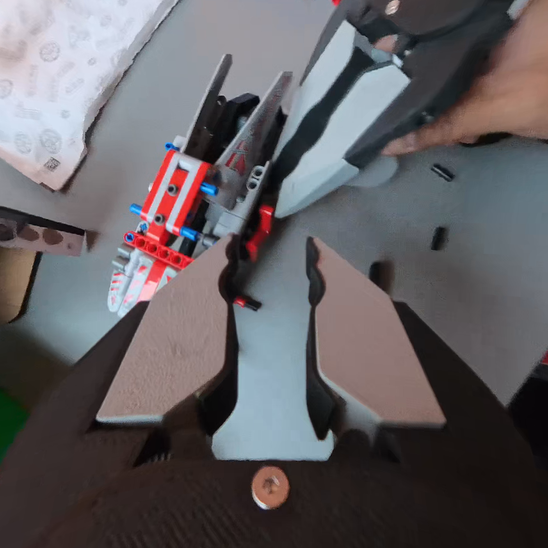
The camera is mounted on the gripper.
Is the distance from the camera to the point at (406, 222) smaller than the distance from the camera to the point at (505, 55)? Write 1 for yes and 0 for no. 0
Is the point at (25, 88) less than 10 cm out from the lens? Write 1 for yes and 0 for no. 0
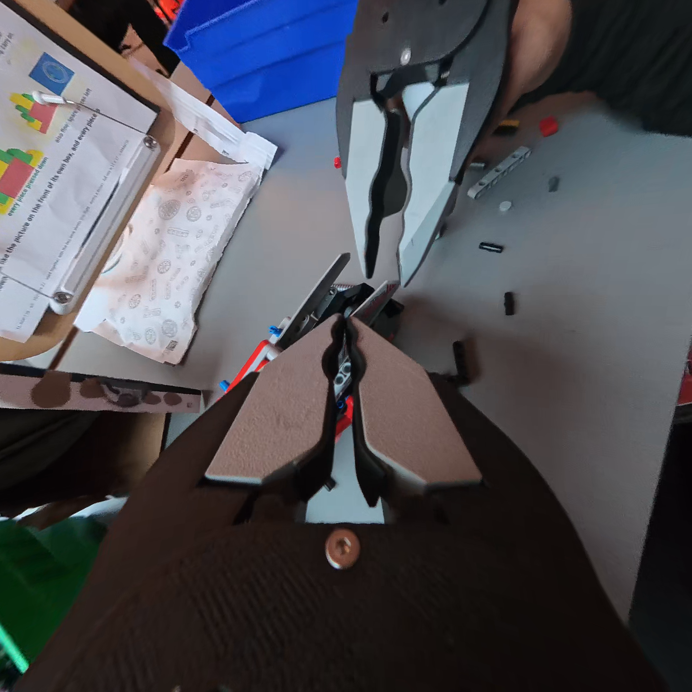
Is the distance from the camera to the point at (158, 158) smaller than the distance from the camera to the point at (23, 313)? Write 1 for yes and 0 for no. 0
Is the point at (391, 415) less than 4 cm out from the lens? Write 1 for yes and 0 for no. 0
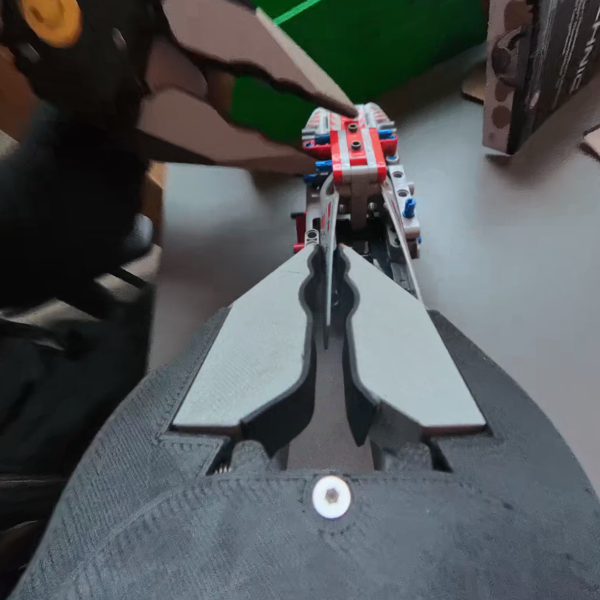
Is the distance from the camera to the point at (14, 362) smaller than the distance from the camera to the point at (434, 249)? Write 1 for yes and 0 for no. 0
Is the point at (113, 135) less than 10 cm out from the lens? Write 1 for yes and 0 for no. 0
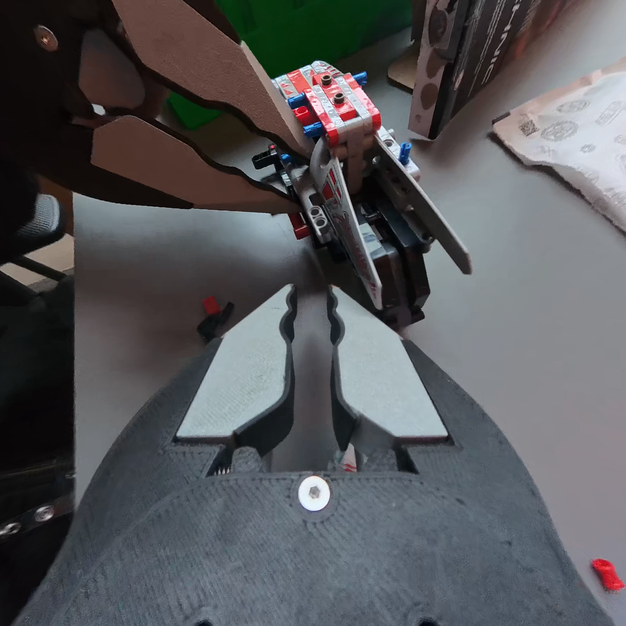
Is the distance from the camera to the point at (607, 43) smaller than the distance from the camera to the point at (579, 285)? Write 1 for yes and 0 for no. 0
Is the point at (215, 384) less than 4.7 cm out from the lens? Write 1 for yes and 0 for no. 0
